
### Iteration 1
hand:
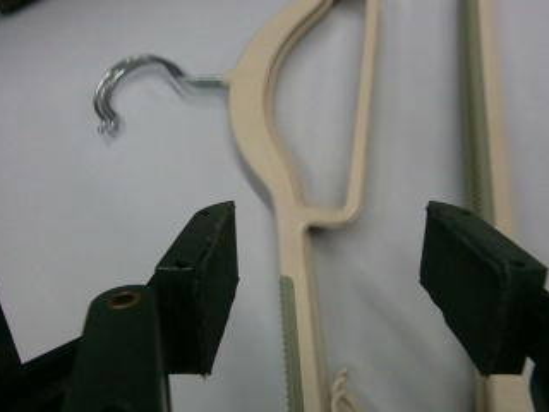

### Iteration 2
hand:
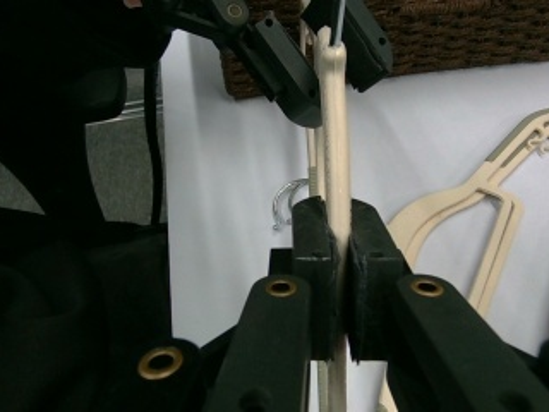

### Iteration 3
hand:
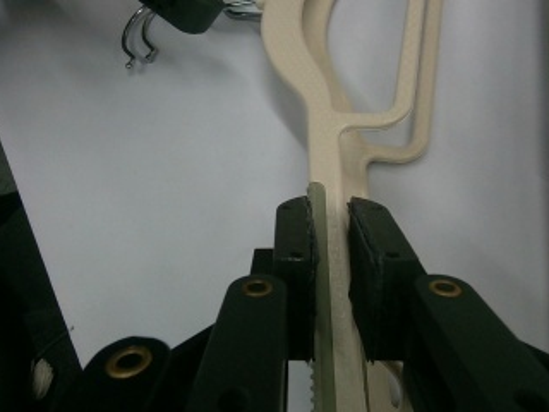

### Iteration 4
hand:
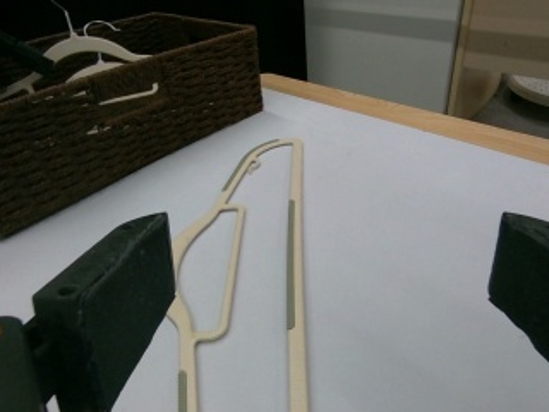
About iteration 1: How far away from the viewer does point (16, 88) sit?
The camera is 23.6 centimetres from point (16, 88).
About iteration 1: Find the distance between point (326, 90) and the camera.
Roughly 19.8 centimetres.
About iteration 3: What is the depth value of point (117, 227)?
It's 15.8 centimetres away.
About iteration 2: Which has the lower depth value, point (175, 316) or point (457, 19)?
Point (175, 316), I think.
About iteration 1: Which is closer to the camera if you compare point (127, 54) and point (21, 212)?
Point (21, 212), it seems.
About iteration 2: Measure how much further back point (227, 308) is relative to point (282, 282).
15.8 centimetres behind.
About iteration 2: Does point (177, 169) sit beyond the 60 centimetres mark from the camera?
No.
